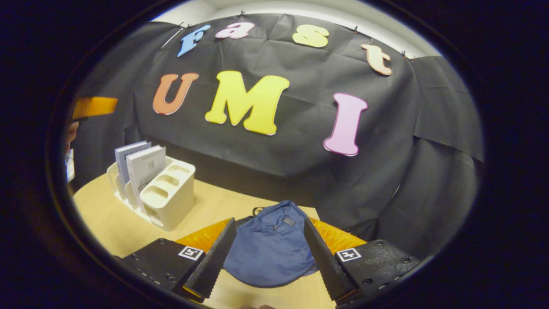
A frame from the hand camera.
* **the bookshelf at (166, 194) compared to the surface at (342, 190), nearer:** bookshelf at (166, 194)
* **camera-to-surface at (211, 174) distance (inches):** 26.5
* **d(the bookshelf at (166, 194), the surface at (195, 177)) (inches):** 15.2
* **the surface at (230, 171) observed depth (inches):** 25.8
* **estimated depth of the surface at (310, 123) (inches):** 23.7
